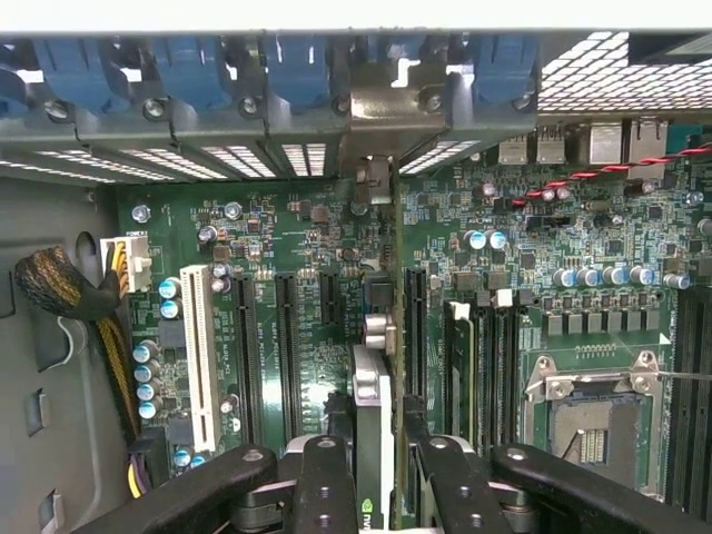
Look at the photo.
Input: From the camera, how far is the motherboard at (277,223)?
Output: 207 mm
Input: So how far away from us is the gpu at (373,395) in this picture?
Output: 134 mm
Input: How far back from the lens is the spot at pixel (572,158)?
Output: 196 mm
